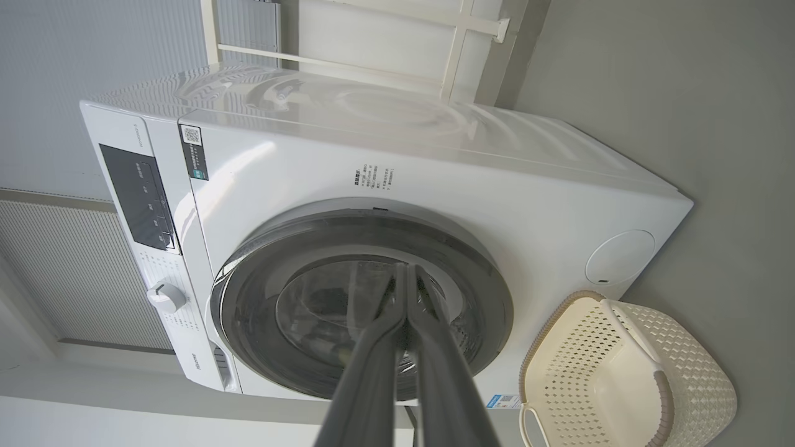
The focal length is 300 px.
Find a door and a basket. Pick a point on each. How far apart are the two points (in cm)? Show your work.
Door: at (484, 297), depth ≈ 41.1 cm
Basket: at (620, 385), depth ≈ 51.0 cm
Offset across the image ≈ 32.3 cm
Depth offset = 51.0 − 41.1 = 9.9 cm
Distance = √(offset across the image² + depth offset²) = √(32.3² + 9.9²) = 33.8 cm
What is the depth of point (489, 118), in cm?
54.9
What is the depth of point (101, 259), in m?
1.203
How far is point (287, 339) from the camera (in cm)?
51.9
